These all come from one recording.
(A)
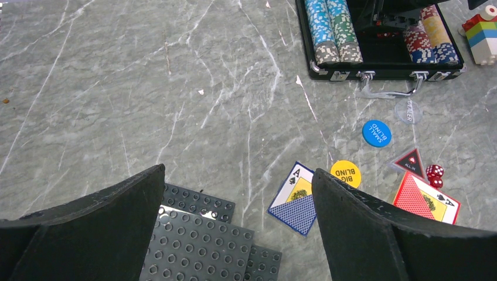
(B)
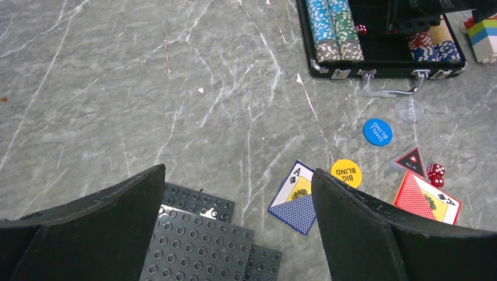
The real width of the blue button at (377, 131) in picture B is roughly 5.1 centimeters.
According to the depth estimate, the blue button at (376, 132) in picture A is 43.4 centimeters from the camera.
